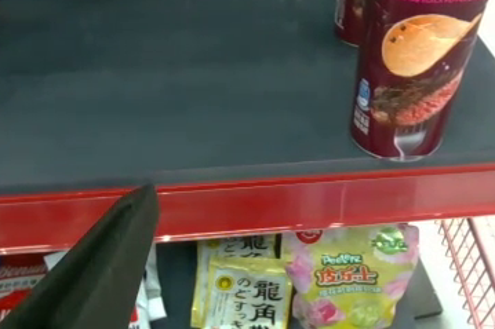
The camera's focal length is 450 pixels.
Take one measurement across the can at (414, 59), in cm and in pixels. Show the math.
Real size: about 6.1 cm
Edges: (360, 52), (464, 67)
Size in the image = sqrt((464 - 360)^2 + (67 - 52)^2) = 105 px
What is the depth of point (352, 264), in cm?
57.3
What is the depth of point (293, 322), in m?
0.680
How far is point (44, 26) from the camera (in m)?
0.435
